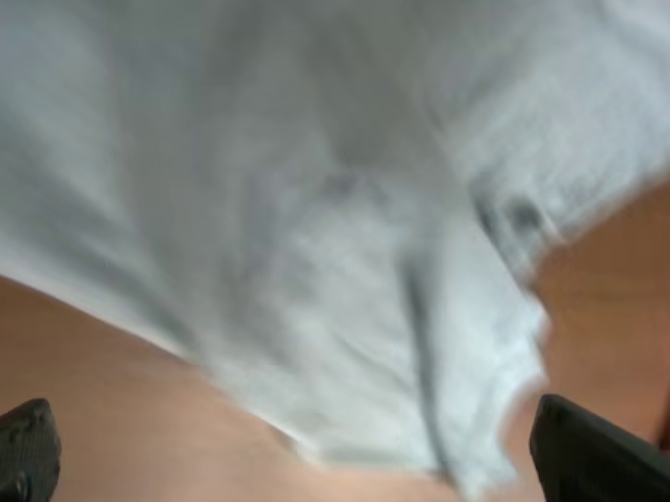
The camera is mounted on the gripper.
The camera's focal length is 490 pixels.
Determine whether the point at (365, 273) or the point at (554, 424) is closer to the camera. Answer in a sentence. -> The closer one is the point at (554, 424).
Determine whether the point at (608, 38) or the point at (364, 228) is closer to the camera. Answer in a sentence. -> The closer one is the point at (364, 228).
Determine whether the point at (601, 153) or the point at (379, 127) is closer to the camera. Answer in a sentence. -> The closer one is the point at (379, 127).
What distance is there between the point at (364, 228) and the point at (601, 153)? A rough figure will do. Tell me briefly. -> Straight line: 18 cm.
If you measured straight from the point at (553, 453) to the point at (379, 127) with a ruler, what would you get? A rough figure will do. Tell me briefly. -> Approximately 14 cm.
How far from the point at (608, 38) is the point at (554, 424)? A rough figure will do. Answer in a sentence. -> I'd say 26 cm.
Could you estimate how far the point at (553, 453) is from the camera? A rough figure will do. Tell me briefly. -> About 9 cm from the camera.
